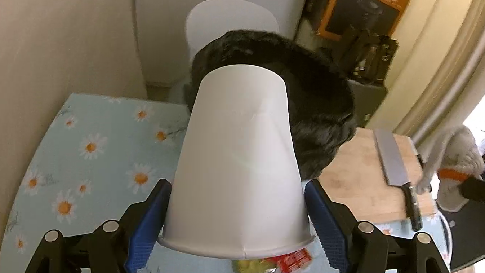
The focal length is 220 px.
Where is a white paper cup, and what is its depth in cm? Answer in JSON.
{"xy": [237, 164], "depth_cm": 8.7}
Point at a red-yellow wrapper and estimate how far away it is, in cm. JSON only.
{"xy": [270, 269], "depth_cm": 27.6}
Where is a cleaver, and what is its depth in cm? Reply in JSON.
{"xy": [396, 164], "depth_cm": 43.3}
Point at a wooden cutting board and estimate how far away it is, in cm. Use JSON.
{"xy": [363, 179], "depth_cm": 40.1}
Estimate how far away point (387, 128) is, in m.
0.94
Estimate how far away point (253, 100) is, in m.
0.10
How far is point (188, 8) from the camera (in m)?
1.14
